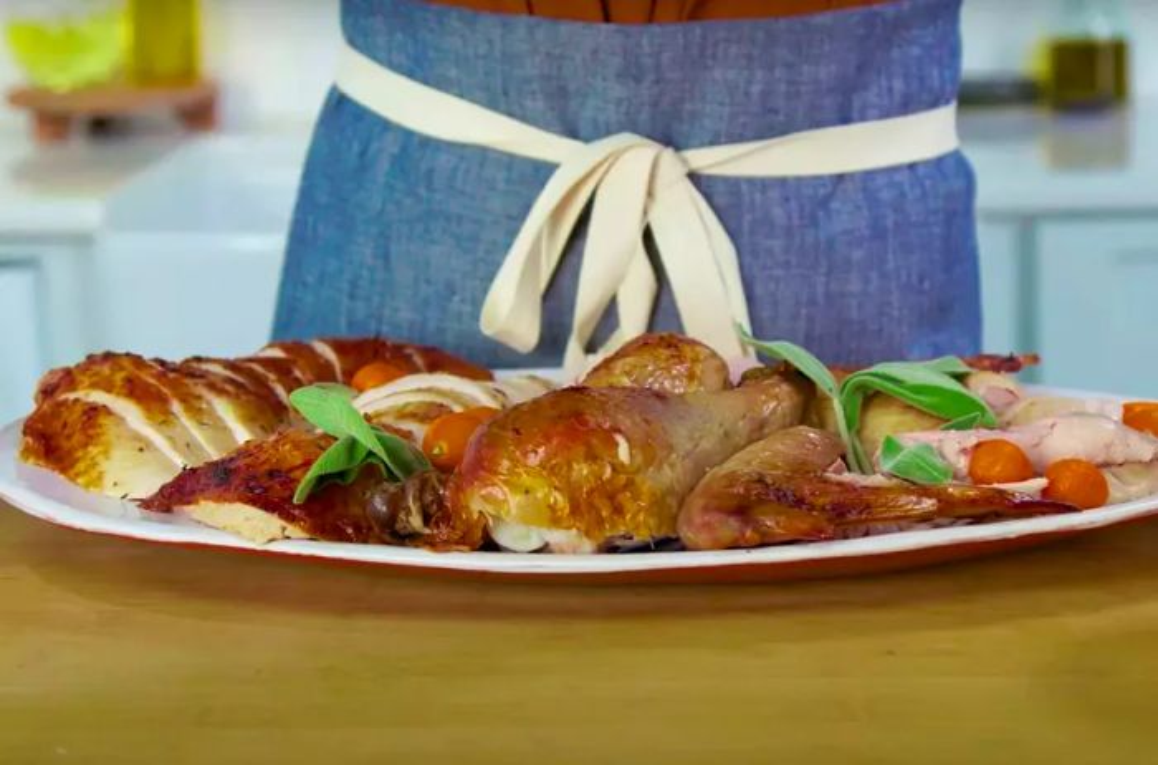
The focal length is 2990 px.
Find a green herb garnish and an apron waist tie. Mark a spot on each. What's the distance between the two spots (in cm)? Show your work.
Green herb garnish: at (889, 381), depth: about 133.5 cm
Apron waist tie: at (634, 209), depth: about 158.2 cm
Difference in the image plane: about 14.2 cm
Depth difference = 158.2 - 133.5 = 24.7 cm
Total distance = sqrt(difference in the image plane^2 + depth difference^2) = sqrt(14.2^2 + 24.7^2) = 28.5 cm
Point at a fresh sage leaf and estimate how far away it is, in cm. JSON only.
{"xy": [915, 391], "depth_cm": 133.7}
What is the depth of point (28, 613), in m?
1.255
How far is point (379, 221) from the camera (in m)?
1.689
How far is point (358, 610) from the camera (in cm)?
124.8
